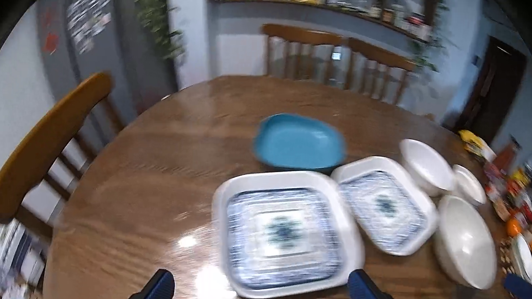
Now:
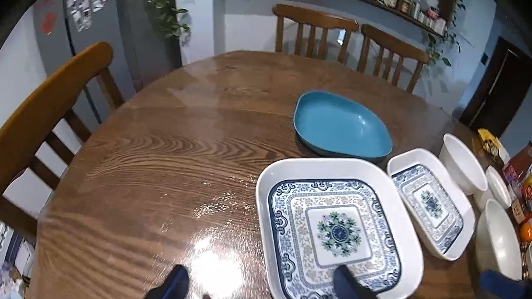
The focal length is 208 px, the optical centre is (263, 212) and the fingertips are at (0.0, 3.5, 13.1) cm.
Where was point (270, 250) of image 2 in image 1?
[223, 245]
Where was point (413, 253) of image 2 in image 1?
[352, 248]
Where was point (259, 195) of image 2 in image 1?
[217, 204]
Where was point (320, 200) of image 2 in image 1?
[269, 206]
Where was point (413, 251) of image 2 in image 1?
[350, 247]
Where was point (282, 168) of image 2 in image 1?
[238, 183]
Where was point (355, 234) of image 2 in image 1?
[297, 233]
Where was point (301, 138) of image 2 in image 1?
[258, 157]
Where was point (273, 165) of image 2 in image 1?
[231, 180]
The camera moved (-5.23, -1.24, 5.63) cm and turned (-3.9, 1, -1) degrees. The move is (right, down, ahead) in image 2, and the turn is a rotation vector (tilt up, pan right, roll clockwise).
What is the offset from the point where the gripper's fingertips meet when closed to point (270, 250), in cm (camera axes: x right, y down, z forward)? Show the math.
In image 1: (223, 245)
Lens distortion: small
Corrected for the turn = (223, 245) rotated by (3.9, -1, 1) degrees = (219, 230)
Shift in x = 219 - 270 = -51 px
Pixels from centre = 219 - 263 = -44 px
Depth = (focal length * move right - pixels from centre * move ahead) / shift = (208 * (-5.23) - (-44) * 5.63) / (-51) = (-1087.84 - (-247.72)) / (-51) = -840.12 / (-51) = 16.5 cm
Right of the camera = (x - centre x) * depth / focal length = (270 - 263) * 16.5 / 208 = 0.6 cm
Down from the camera = (y - centre y) * depth / focal length = (250 - 212) * 16.5 / 208 = 3.0 cm
From the fingertips = (right, down, depth) - fingertips = (0.6, 3.0, 16.5) - (0.0, 3.5, 13.1) = (0.6, -0.5, 3.4) cm
Between the fingers? no
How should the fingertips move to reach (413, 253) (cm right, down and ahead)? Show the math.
In image 1: (352, 248)
Lens distortion: too large to triangulate
Estimated depth: about 16.3 cm
Right of the camera: about 14.8 cm
Down from the camera: about 4.1 cm
From the fingertips = (right, down, depth) - fingertips = (14.8, 4.1, 16.3) - (0.0, 3.5, 13.1) = (14.8, 0.6, 3.2) cm
Between the fingers? no
